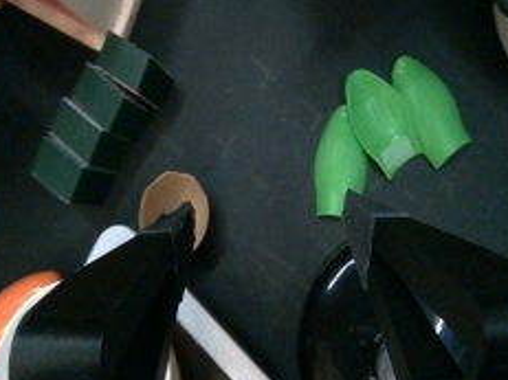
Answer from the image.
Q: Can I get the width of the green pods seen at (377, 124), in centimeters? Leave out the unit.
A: 3
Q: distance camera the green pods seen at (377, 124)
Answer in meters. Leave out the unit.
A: 0.21
